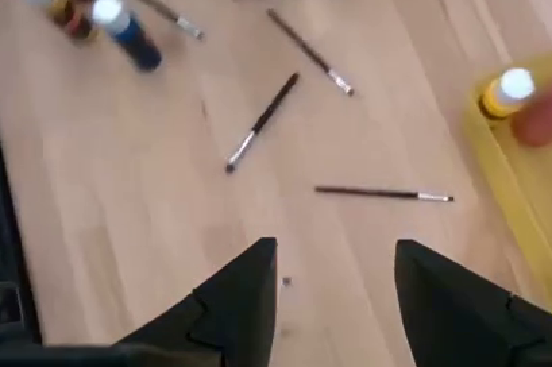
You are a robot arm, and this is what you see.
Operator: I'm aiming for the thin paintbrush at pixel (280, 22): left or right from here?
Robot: left
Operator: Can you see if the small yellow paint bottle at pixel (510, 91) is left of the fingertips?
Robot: no
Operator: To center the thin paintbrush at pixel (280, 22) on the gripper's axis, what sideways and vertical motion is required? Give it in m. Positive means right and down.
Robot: -0.035, -0.052
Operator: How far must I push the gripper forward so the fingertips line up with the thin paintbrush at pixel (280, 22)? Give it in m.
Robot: 0.431
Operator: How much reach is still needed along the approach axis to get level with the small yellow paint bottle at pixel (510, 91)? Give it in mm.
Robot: 268
